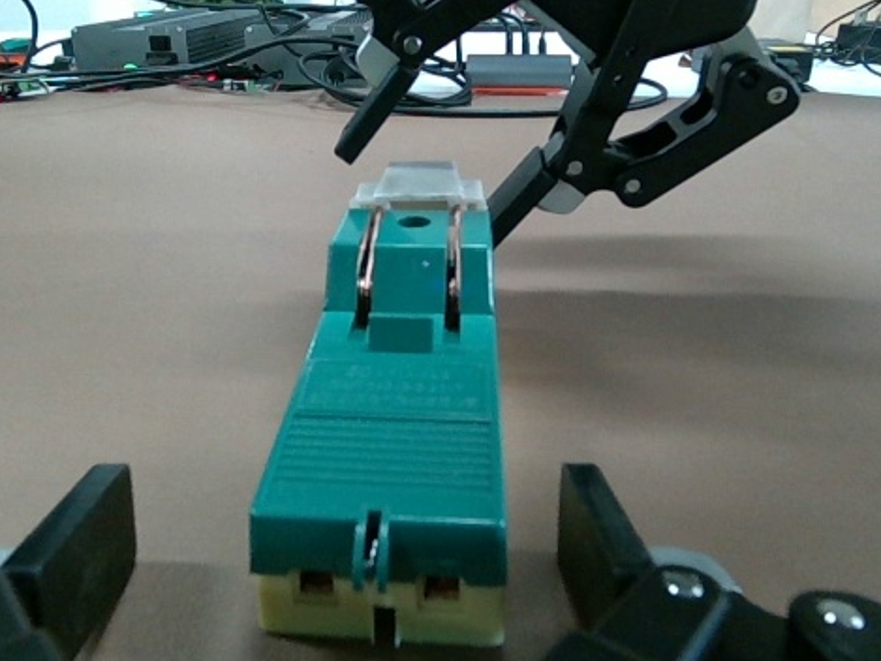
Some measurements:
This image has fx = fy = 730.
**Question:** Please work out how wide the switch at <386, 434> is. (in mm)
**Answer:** Best guess: 43 mm.

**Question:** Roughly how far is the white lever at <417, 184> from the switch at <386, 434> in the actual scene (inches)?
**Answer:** Just about 3.7 in.

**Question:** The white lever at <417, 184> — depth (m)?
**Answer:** 0.218 m.

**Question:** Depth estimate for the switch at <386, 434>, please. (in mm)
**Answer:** The switch at <386, 434> sits about 140 mm away.

